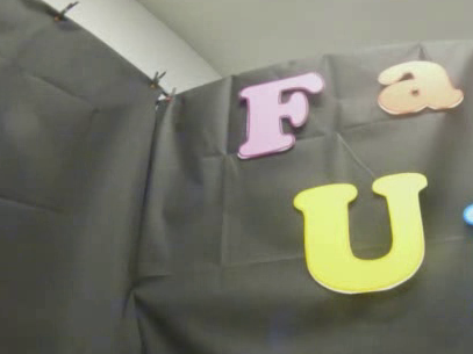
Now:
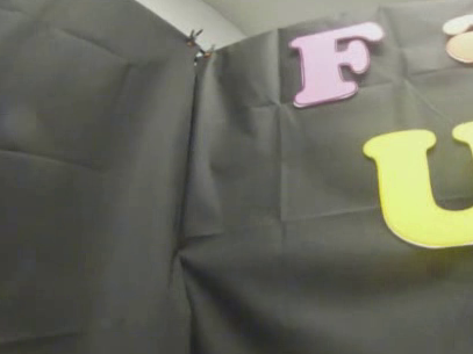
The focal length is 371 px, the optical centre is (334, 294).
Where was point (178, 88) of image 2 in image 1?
[139, 133]
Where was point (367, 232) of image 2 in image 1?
[295, 277]
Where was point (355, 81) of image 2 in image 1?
[292, 134]
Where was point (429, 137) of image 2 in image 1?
[351, 191]
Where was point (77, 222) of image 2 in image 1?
[46, 262]
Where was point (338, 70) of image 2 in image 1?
[279, 122]
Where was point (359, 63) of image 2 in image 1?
[298, 115]
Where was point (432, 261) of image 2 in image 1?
[351, 303]
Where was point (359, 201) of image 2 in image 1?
[288, 250]
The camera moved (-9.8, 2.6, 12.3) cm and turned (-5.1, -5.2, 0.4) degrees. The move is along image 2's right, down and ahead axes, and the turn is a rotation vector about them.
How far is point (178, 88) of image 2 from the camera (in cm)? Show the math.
Same point in image 1: (139, 133)
Lens distortion: too large to triangulate
Depth by eye ≈ 99.0 cm
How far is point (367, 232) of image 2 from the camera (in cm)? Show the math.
Same point in image 1: (295, 277)
Lens distortion: too large to triangulate
Depth by eye ≈ 83.0 cm
